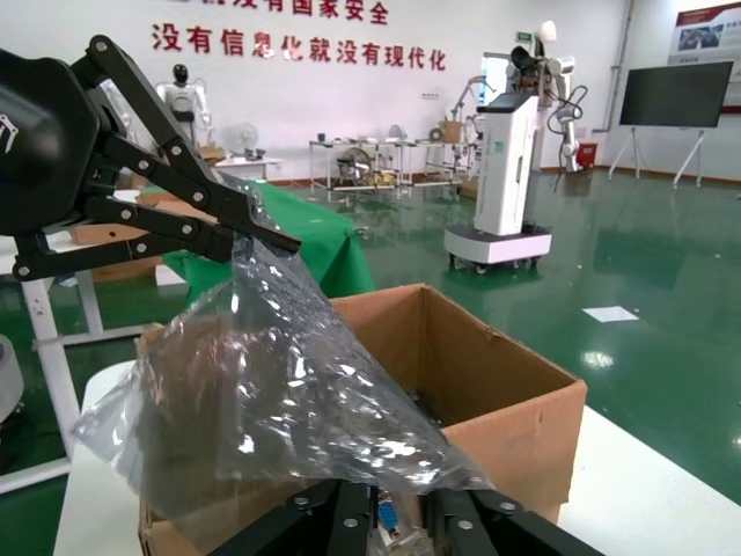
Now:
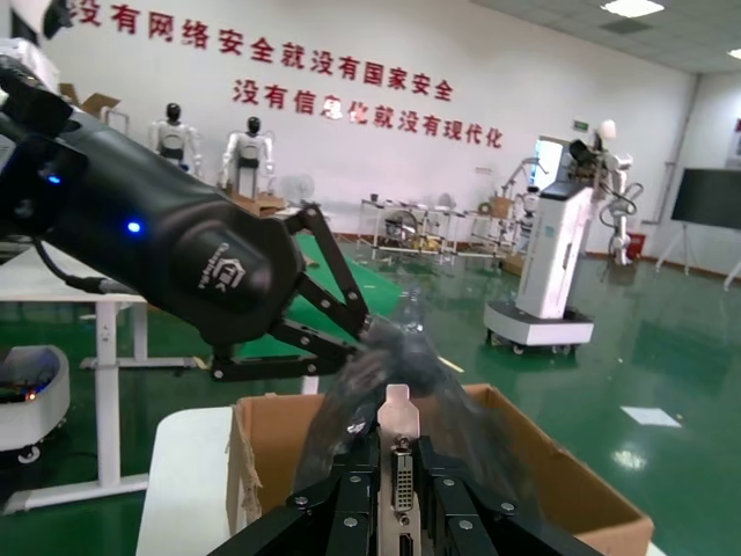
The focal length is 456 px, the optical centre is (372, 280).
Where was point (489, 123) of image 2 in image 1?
[430, 45]
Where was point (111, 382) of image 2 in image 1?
[57, 356]
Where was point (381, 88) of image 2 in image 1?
[312, 18]
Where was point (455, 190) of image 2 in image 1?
[404, 120]
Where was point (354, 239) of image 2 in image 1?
[308, 184]
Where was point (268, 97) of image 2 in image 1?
[191, 41]
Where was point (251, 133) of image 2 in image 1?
[180, 83]
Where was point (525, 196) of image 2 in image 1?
[475, 117]
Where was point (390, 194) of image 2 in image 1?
[338, 132]
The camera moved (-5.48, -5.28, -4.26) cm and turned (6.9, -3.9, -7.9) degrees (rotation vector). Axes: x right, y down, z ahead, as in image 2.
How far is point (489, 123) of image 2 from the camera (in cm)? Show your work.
Same point in image 1: (430, 45)
Lens distortion: small
Without the rotation = (430, 45) rotated by (-6.9, 3.9, 7.9) degrees = (485, 120)
Disparity in x = 485 − 489 = -4 px, too small to triangulate
Depth by eye ≈ 656.1 cm
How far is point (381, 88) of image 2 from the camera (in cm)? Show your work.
Same point in image 1: (312, 18)
Lens distortion: small
Without the rotation = (312, 18) rotated by (-6.9, 3.9, 7.9) degrees = (376, 84)
Disparity in x = 376 − 381 = -5 px, too small to triangulate
Depth by eye ≈ 615.7 cm
